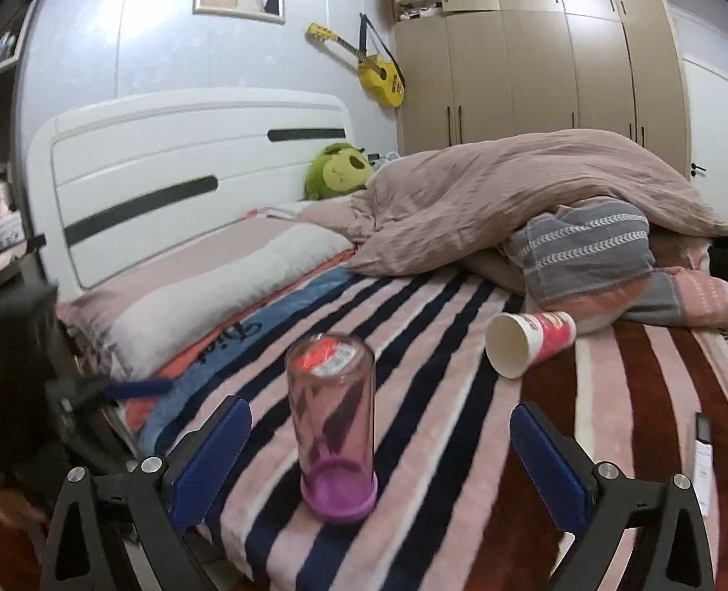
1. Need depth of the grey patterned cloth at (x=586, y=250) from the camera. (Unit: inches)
15.5 inches.
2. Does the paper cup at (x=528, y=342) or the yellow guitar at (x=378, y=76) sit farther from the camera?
The yellow guitar.
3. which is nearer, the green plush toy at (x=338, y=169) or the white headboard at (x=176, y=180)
The white headboard.
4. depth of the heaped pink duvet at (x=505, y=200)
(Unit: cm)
53.5 centimeters.
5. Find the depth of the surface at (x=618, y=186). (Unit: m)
0.427 meters.
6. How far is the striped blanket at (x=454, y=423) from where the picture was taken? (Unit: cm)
31.3 centimeters.
